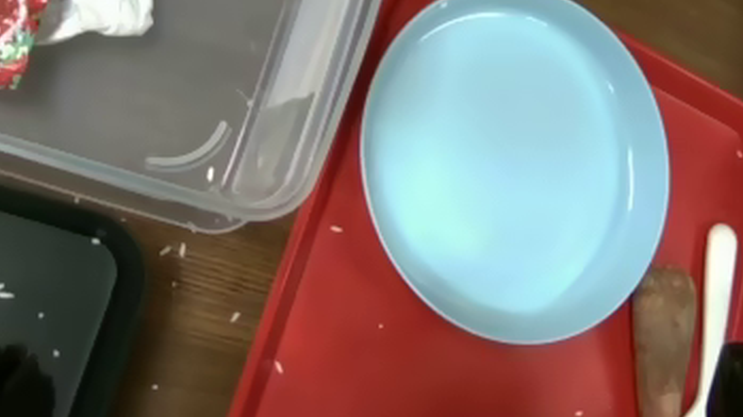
Relative to my gripper, is the spoon seen at 722,245 on the left or the right? Right.
how far ahead of the gripper tips is the spoon seen at 722,245 along its axis
Use millimeters. 270 mm.
Ignoring left-right and up-down, how far ahead of the fingers along the gripper's pointing direction is the black tray seen at 64,256 (millimeters)? 162 mm.
quick check: the black tray seen at 64,256 left or right of the tool tip Left.
